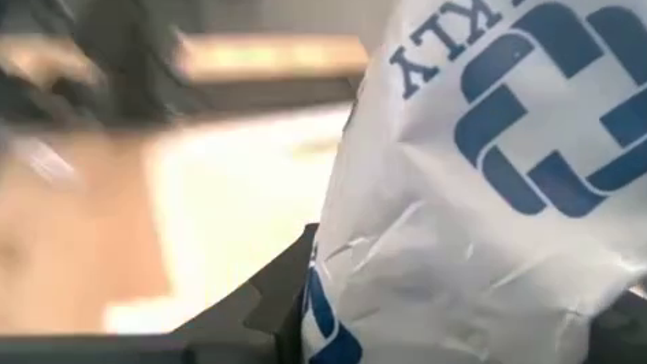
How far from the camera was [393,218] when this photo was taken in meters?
0.065

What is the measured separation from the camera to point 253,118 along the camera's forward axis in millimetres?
702

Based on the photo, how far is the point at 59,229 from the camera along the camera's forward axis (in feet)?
1.745

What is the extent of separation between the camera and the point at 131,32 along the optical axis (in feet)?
1.843

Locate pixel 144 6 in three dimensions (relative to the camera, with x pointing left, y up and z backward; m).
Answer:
(0.215, 0.212, -0.554)

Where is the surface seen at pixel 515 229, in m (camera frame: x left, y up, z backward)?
(-0.027, -0.007, -0.060)

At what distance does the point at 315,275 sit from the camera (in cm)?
7.4

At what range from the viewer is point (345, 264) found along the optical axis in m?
0.069

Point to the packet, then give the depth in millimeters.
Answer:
(538,112), 58 millimeters

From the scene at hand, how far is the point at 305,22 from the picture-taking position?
7.895 feet

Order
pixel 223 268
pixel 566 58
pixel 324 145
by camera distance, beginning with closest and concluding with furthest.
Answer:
pixel 566 58 < pixel 223 268 < pixel 324 145

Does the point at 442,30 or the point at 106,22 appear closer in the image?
the point at 442,30

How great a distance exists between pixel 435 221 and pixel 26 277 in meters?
0.547

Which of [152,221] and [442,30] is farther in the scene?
[152,221]

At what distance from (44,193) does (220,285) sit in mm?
247

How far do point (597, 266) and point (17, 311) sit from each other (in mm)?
546

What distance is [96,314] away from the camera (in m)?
0.474

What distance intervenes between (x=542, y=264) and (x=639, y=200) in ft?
0.052
